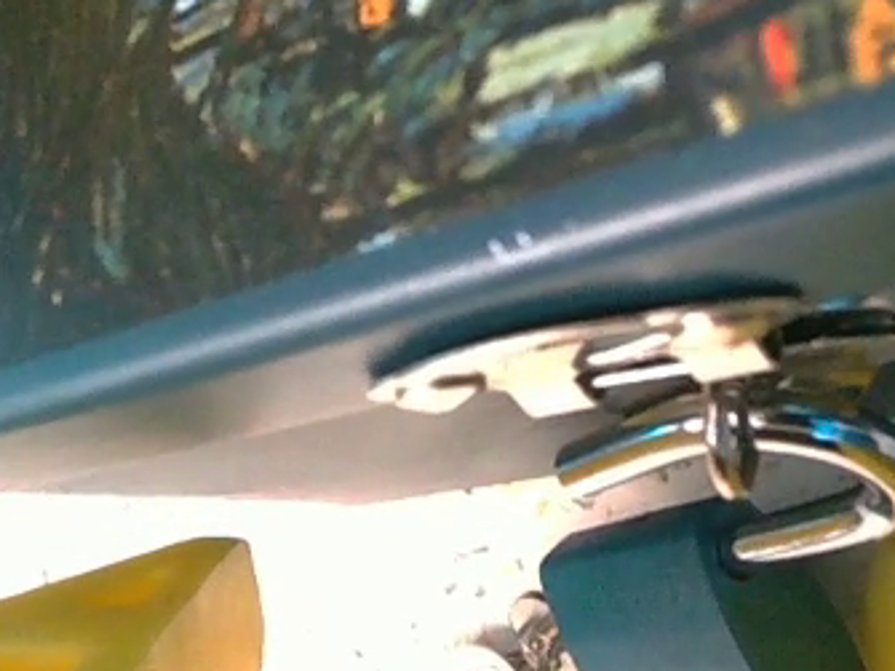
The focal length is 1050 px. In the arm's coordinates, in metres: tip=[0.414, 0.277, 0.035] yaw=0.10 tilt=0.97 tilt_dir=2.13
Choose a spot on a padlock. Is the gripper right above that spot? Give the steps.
Padlock: pixel (728, 669)
Spot straight below the gripper: (574, 589)
Error right in the picture ≈ 0.015 m
Error up in the picture ≈ -0.007 m
Picture right, in the arm's axes = (cos(yaw), sin(yaw)) = (cos(0.10), sin(0.10)) = (0.995, 0.100)
Picture up, in the arm's axes = (-sin(yaw), cos(yaw)) = (-0.100, 0.995)
Move = error right × picture right + error up × picture up = 0.015 × (0.995, 0.100) + (-0.007) × (-0.100, 0.995) = (0.016, -0.005) m
Target = tip + move = (0.414, 0.277) + (0.016, -0.005) = (0.430, 0.272) m
Distance to move = √(0.016² + (-0.005)²) = 0.017 m
Lined up (within 0.02 m)? 0.017 < 0.02, so yes
